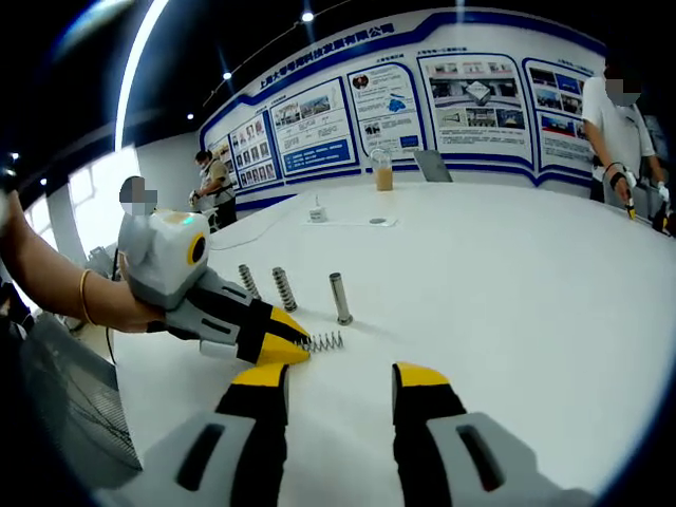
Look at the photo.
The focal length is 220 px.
What's the distance from my viewpoint to the spot at pixel 214,203 (m)? Round it. 2.2 metres
Tell me the distance from the viewpoint to the spot at pixel 462,135. In m, please. Round it. 1.6 metres
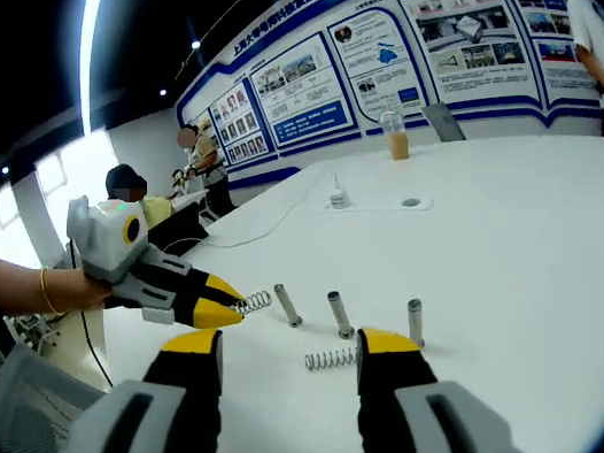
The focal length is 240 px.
What's the distance from my viewpoint to the spot at pixel 411,331 (m)? Round it. 0.2 metres
Tell me the distance from the viewpoint to the spot at pixel 348,281. In m, please. Round it. 0.3 metres
